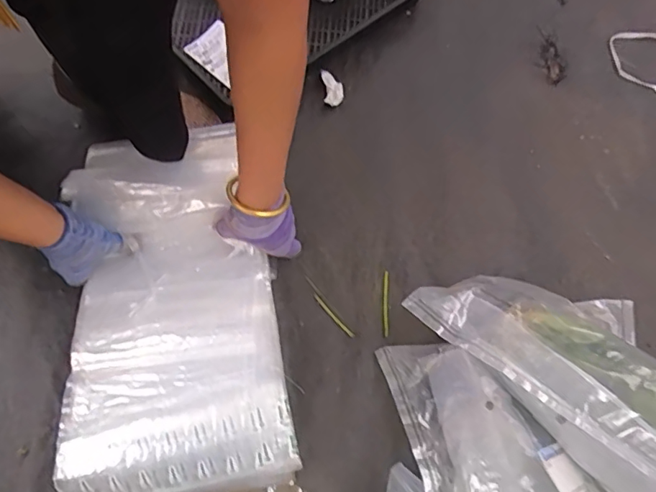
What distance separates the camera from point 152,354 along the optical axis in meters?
0.58

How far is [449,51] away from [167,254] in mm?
540

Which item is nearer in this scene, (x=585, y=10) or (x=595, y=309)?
(x=595, y=309)

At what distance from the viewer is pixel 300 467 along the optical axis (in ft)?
1.88

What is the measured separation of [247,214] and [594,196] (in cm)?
50.0

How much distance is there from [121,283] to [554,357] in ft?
1.65

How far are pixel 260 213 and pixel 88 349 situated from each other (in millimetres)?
253

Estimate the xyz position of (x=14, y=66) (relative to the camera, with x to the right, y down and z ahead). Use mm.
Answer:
(-443, -253, 721)

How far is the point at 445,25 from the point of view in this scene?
2.745 ft

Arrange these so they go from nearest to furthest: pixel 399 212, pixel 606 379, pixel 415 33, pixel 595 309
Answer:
pixel 606 379, pixel 595 309, pixel 399 212, pixel 415 33

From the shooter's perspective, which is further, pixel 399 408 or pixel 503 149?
pixel 503 149

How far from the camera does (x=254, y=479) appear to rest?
0.56 meters

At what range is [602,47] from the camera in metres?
0.82

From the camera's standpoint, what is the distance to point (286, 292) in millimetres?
664

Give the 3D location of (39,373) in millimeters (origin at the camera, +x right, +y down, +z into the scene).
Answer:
(-353, 156, 626)

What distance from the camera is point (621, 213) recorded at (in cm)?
72.1

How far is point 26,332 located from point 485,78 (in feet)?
2.43

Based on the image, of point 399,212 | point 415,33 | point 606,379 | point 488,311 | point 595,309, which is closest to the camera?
point 606,379

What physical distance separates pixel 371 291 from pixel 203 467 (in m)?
0.29

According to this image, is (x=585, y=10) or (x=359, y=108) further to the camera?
(x=585, y=10)

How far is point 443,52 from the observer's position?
817 millimetres

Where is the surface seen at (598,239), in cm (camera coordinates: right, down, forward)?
(37.1, -0.9, 70.3)

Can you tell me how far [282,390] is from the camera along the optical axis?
1.828 feet
